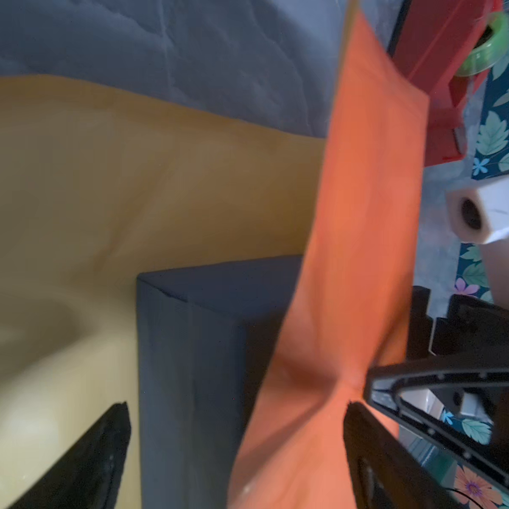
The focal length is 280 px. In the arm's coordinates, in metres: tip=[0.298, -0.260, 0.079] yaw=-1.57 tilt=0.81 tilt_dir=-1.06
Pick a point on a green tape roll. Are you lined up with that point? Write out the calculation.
Green tape roll: at (492, 50)
Where the gripper would land if lowered vertically: (152, 359)
Gap right in the picture ~ 0.245 m
Gap up in the picture ~ 0.188 m
Picture right, in the arm's axes = (cos(yaw), sin(yaw)) = (cos(-1.57), sin(-1.57)) = (0.001, -1.000)
Picture up, in the arm's axes = (-sin(yaw), cos(yaw)) = (1.000, 0.001)
Move = gap right * picture right + gap up * picture up = 0.245 * (0.001, -1.000) + 0.188 * (1.000, 0.001) = (0.188, -0.245) m
Target = tip + move = (0.298, -0.260) + (0.188, -0.245) = (0.486, -0.505) m
Distance to move = sqrt(0.188**2 + (-0.245)**2) = 0.309 m
Lined up (within 0.02 m)? 0.309 >= 0.02, so no
